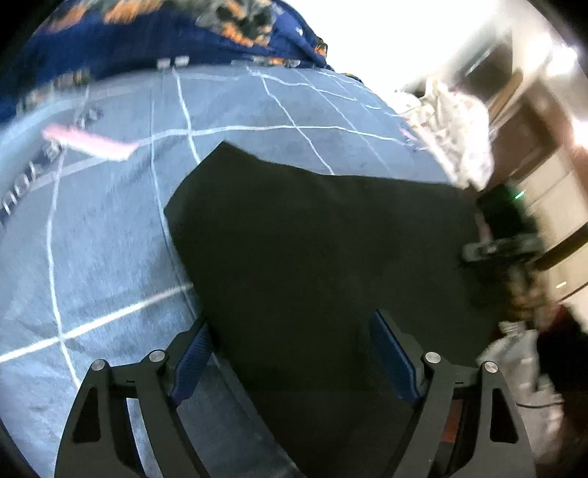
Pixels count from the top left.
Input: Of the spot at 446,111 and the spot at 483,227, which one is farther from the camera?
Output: It's the spot at 446,111.
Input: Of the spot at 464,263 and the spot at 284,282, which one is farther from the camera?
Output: It's the spot at 464,263.
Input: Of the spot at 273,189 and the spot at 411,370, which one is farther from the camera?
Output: It's the spot at 273,189.
